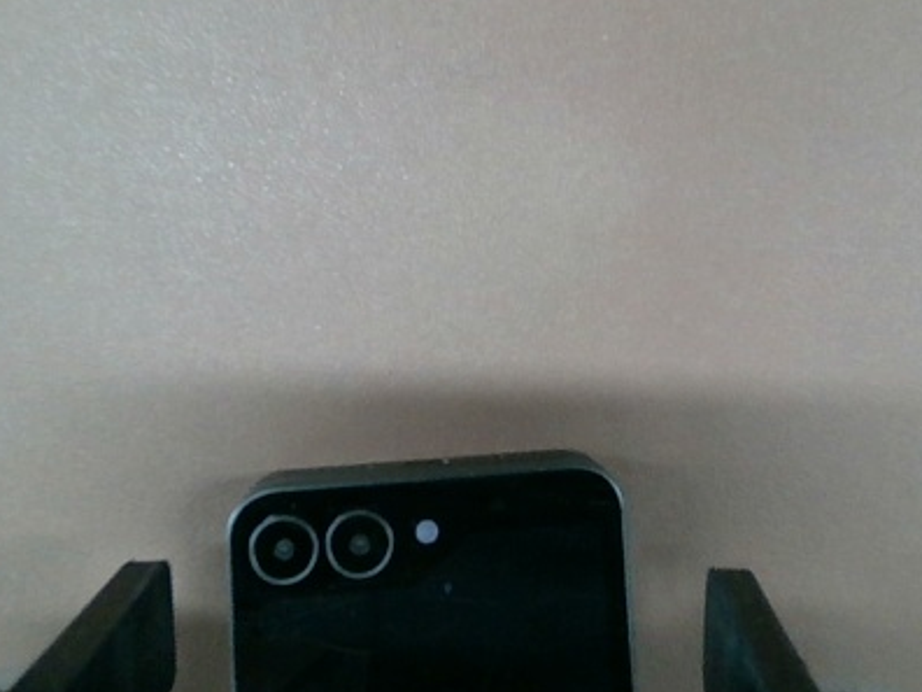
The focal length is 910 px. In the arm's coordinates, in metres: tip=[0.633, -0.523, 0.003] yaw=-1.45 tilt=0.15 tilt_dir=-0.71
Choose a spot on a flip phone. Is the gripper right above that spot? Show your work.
Flip phone: at (438, 648)
Going straight down, the gripper lands at: (442, 586)
Error right in the image ≈ -0.002 m
Error up in the image ≈ -0.006 m
Image right, in the arm's axes = (cos(yaw), sin(yaw)) = (cos(-1.45), sin(-1.45)) = (0.121, -0.993)
Image up, in the arm's axes = (-sin(yaw), cos(yaw)) = (0.993, 0.121)
Move = error right · image right + error up · image up = -0.002 · (0.121, -0.993) + (-0.006) · (0.993, 0.121) = (-0.006, 0.001) m
New position = tip + move = (0.633, -0.523) + (-0.006, 0.001) = (0.627, -0.522) m
Length of the move = √((-0.006)² + 0.001²) = 0.006 m
Lined up (within 0.02 m)? 0.006 < 0.02, so yes
